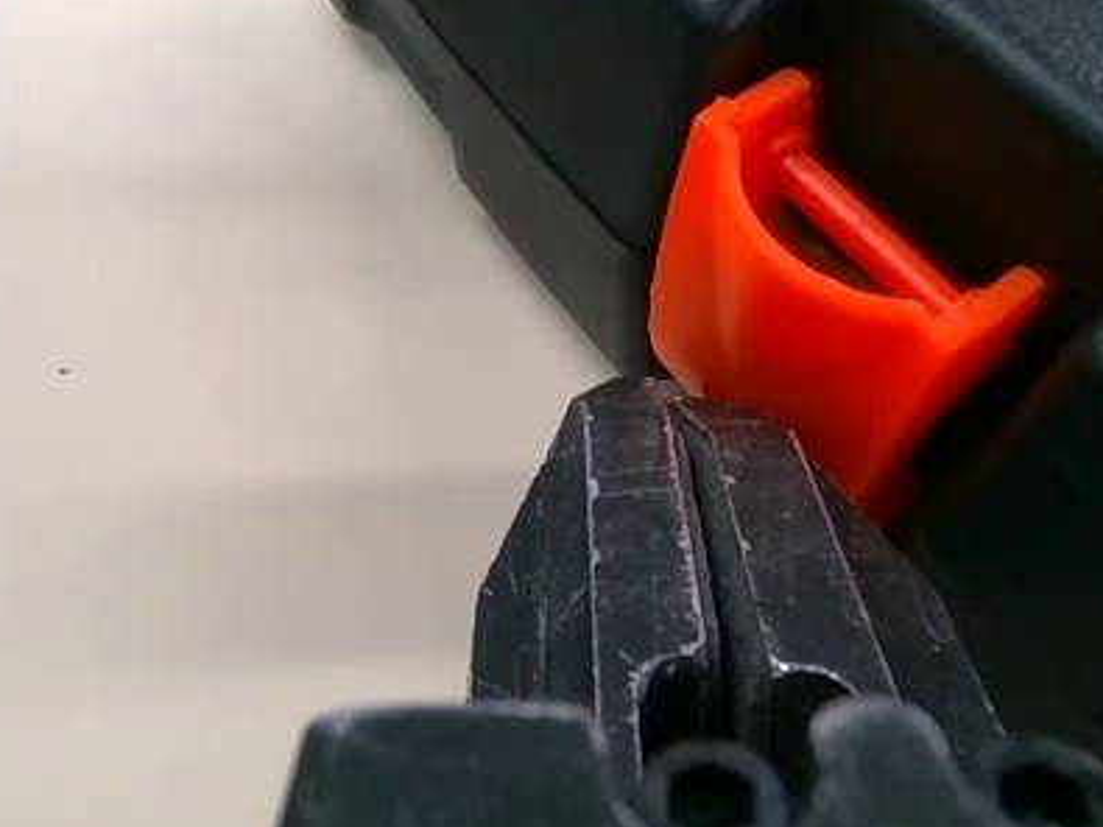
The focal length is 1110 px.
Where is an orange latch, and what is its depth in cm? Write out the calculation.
Position in the image: (827, 297)
Endpoints: (677, 181), (973, 391)
Apparent size = √((973 - 677)² + (391 - 181)²) = 363 px
True size ≈ 2.9 cm
Depth = focal length × true size / apparent size = 1110 × 2.9 / 363 = 8.9 cm
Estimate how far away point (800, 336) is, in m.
0.084
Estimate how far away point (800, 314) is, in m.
0.083
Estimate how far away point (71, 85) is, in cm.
14.7
